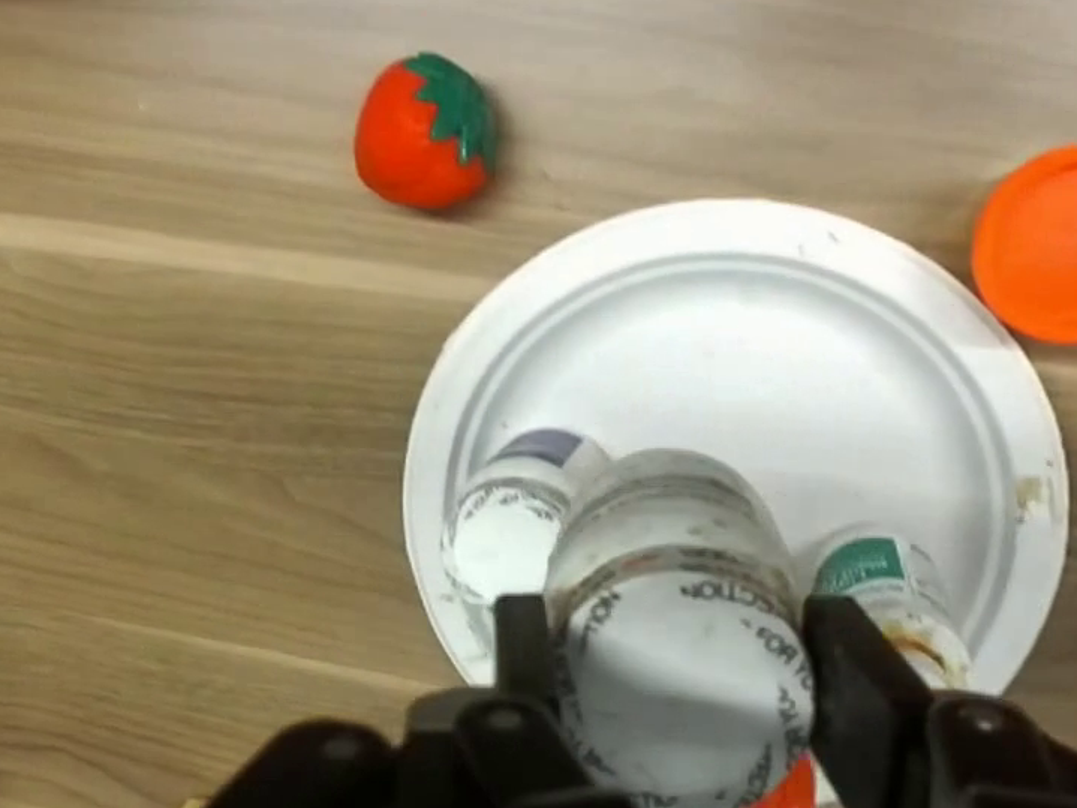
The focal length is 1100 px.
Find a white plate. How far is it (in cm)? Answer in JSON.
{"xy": [731, 330], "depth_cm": 36.7}
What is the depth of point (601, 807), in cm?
10.1
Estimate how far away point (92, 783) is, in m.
0.504
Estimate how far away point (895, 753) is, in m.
0.133
